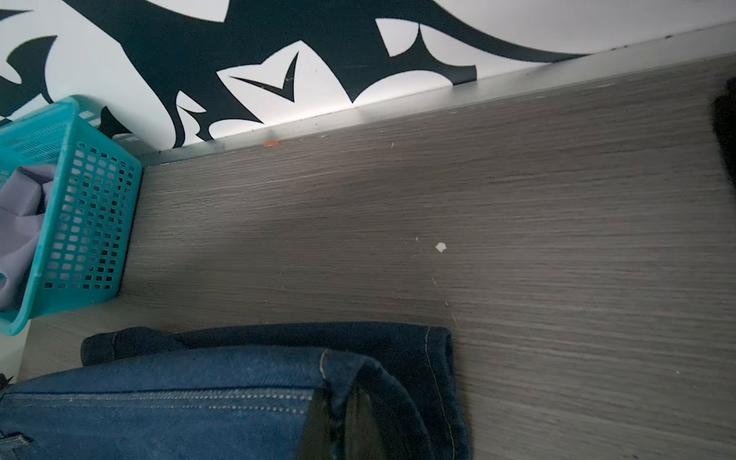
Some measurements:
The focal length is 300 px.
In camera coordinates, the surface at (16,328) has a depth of 28.0 centimeters.
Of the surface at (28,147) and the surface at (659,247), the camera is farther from the surface at (28,147).
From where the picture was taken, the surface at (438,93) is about 28.6 centimeters away.
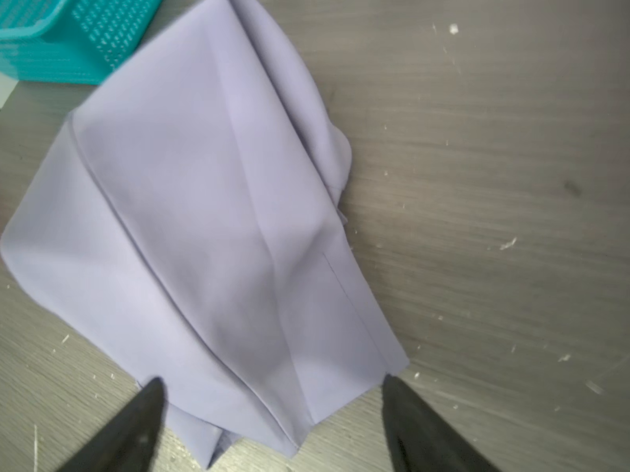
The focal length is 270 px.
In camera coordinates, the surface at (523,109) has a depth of 25.0 centimeters.
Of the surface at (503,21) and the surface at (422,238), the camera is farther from the surface at (503,21).
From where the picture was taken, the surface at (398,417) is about 8.5 centimeters away.
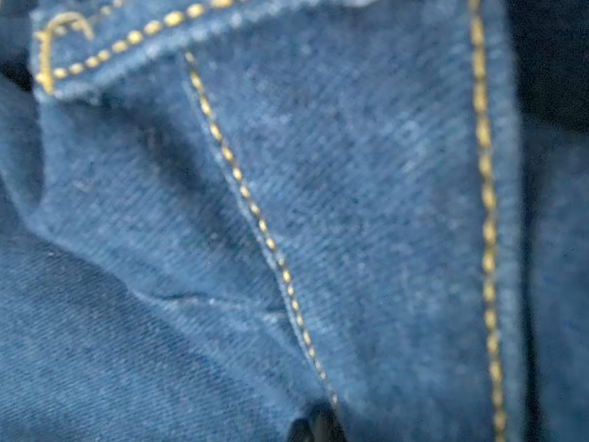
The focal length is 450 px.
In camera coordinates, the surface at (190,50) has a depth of 6.0 centimeters.
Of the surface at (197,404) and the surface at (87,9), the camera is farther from the surface at (197,404).
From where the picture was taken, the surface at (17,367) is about 13.3 centimeters away.
